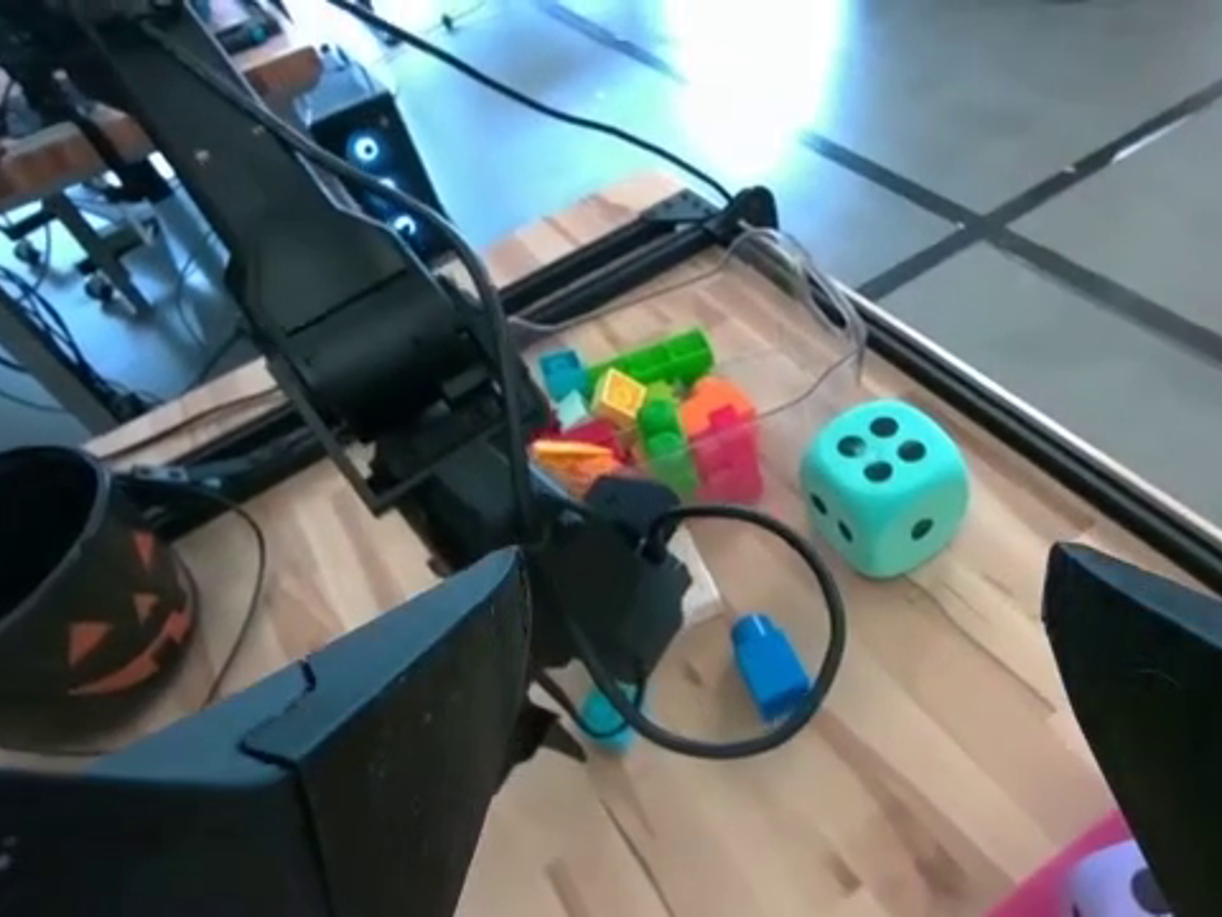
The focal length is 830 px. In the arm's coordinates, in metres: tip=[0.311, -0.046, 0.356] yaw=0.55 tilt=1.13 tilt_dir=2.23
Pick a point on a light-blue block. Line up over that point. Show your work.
Light-blue block: at (882, 462)
Spot straight below the gripper: below the picture
Offset right in the picture ≈ 0.021 m
Offset up in the picture ≈ 0.277 m
Picture right, in the arm's axes = (cos(yaw), sin(yaw)) = (cos(0.55), sin(0.55)) = (0.853, 0.523)
Picture up, in the arm's axes = (-sin(yaw), cos(yaw)) = (-0.523, 0.853)
Move = offset right × picture right + offset up × picture up = 0.021 × (0.853, 0.523) + 0.277 × (-0.523, 0.853) = (-0.127, 0.247) m
Goal = tip + move = (0.311, -0.046) + (-0.127, 0.247) = (0.184, 0.201) m
Distance to move = √((-0.127)² + 0.247²) = 0.278 m
Lined up to begin with (within 0.02 m)? 0.278 ≥ 0.02, so no
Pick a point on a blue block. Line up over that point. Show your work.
Blue block: at (765, 653)
Spot straight below the gripper: below the picture
Offset right in the picture ≈ -0.061 m
Offset up in the picture ≈ 0.183 m
Picture right, in the arm's axes = (cos(yaw), sin(yaw)) = (cos(0.55), sin(0.55)) = (0.853, 0.523)
Picture up, in the arm's axes = (-sin(yaw), cos(yaw)) = (-0.523, 0.853)
Move = offset right × picture right + offset up × picture up = -0.061 × (0.853, 0.523) + 0.183 × (-0.523, 0.853) = (-0.148, 0.124) m
Goal = tip + move = (0.311, -0.046) + (-0.148, 0.124) = (0.163, 0.078) m
Distance to move = √((-0.148)² + 0.124²) = 0.193 m
Lined up to begin with (within 0.02 m)? 0.193 ≥ 0.02, so no
